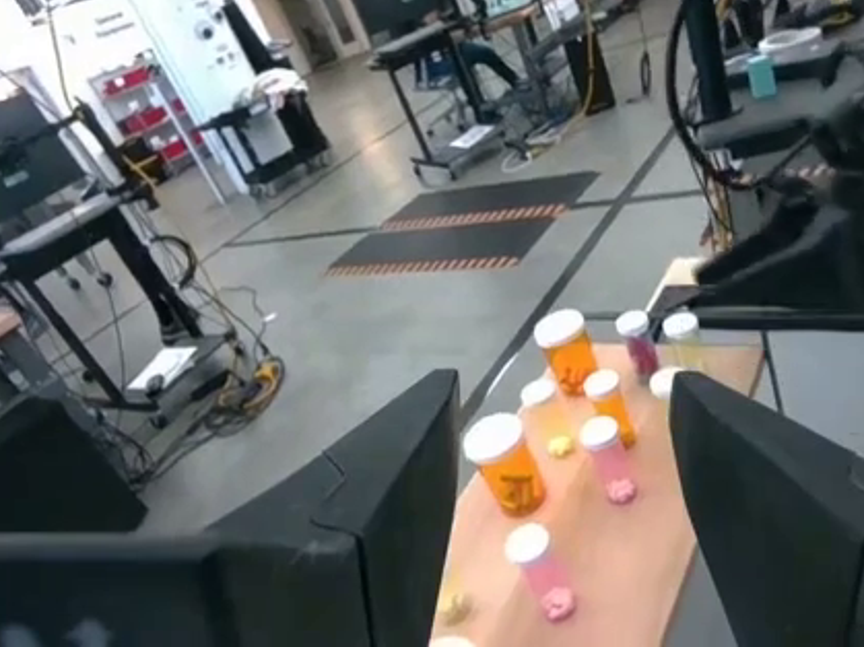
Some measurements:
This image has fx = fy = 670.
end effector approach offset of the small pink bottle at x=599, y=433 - 296 millimeters
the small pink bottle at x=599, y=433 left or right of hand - right
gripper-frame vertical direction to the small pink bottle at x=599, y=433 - down
